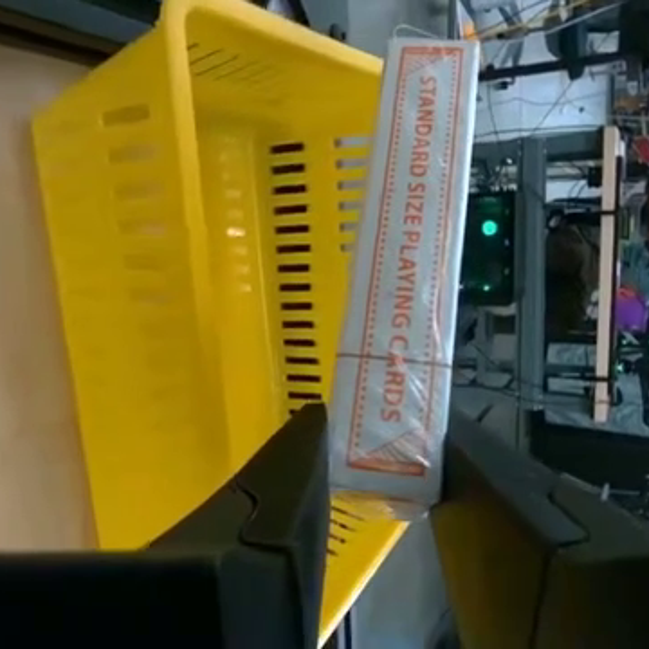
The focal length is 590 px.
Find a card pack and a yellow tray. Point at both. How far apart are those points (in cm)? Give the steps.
Card pack: pixel (381, 442), depth ≈ 9.1 cm
Yellow tray: pixel (188, 271), depth ≈ 10.5 cm
Offset in the image plane ≈ 4.4 cm
Depth offset = 10.5 - 9.1 = 1.4 cm
Straight-line distance = sqrt(offset in the image plane^2 + depth offset^2) = sqrt(4.4^2 + 1.4^2) = 4.6 cm
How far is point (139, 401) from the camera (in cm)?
12.5
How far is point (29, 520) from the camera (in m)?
0.14
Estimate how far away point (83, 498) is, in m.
0.15
